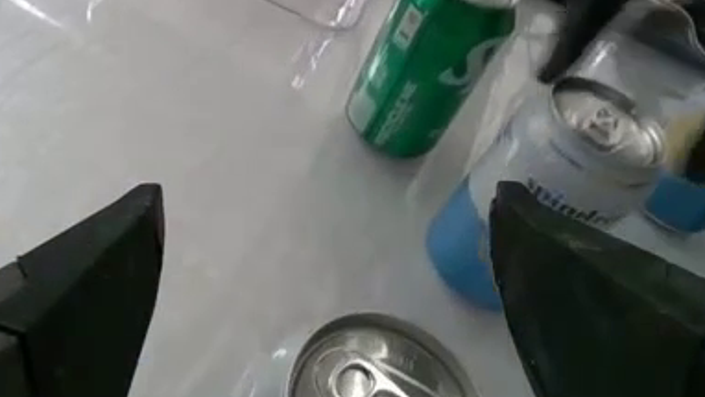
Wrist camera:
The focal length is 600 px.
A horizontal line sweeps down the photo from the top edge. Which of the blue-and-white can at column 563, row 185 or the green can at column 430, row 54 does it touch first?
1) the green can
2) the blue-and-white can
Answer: 1
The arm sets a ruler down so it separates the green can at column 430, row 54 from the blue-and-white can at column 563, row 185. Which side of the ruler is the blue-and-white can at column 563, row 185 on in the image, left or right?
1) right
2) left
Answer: 1
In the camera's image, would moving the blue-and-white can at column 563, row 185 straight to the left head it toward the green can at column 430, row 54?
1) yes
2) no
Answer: 1
